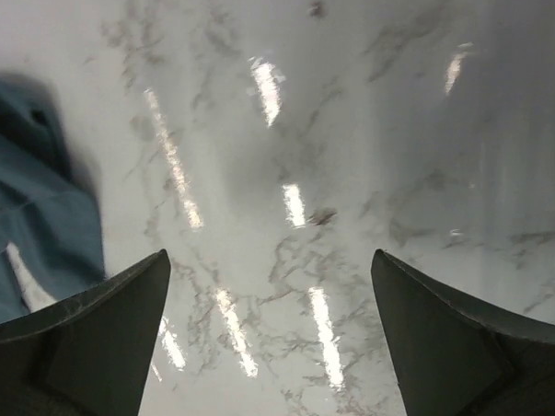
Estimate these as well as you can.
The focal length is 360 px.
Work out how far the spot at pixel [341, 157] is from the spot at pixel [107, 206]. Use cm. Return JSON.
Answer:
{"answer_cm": 13.8}
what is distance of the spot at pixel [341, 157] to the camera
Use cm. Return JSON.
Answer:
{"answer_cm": 14.8}
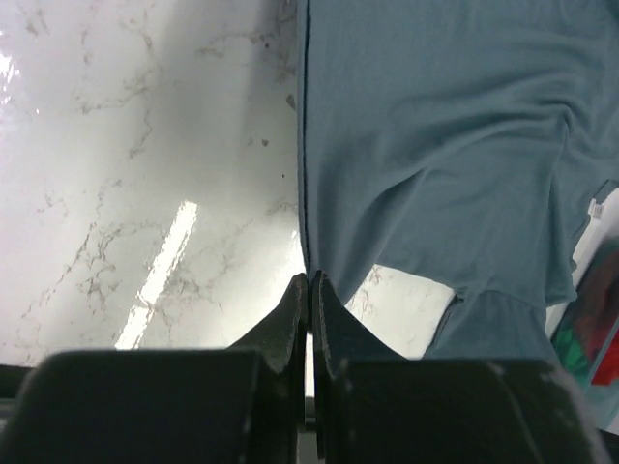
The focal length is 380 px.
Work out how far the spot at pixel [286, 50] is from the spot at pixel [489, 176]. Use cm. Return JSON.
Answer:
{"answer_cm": 25.8}
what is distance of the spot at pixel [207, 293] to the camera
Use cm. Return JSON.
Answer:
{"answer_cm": 26.7}
